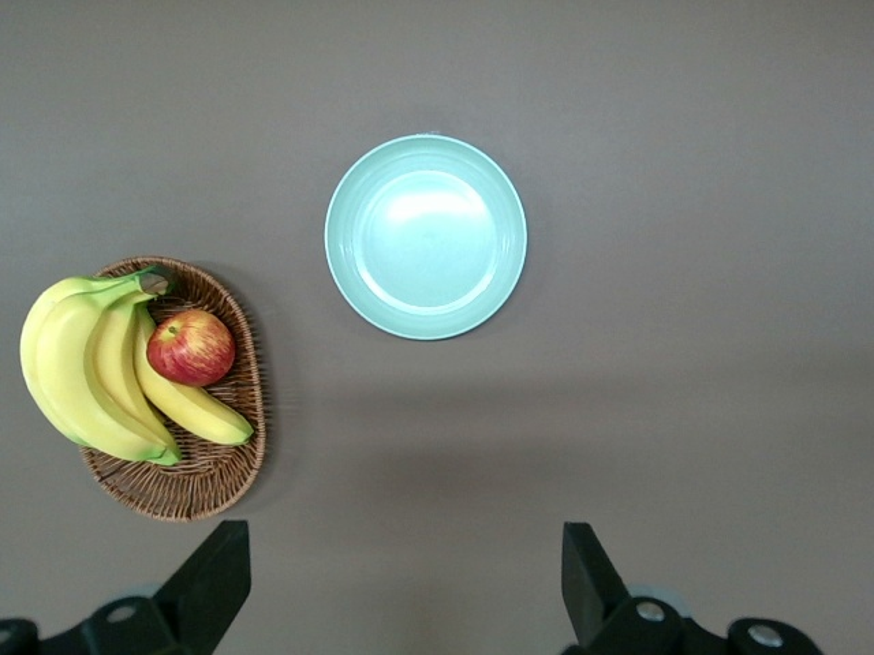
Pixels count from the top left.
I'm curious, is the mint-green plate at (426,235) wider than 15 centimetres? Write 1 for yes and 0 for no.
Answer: 1
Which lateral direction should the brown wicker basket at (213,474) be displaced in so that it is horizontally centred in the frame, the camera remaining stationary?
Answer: right
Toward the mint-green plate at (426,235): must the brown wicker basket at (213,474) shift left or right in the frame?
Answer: right
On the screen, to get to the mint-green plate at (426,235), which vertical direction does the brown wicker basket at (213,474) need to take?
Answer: up
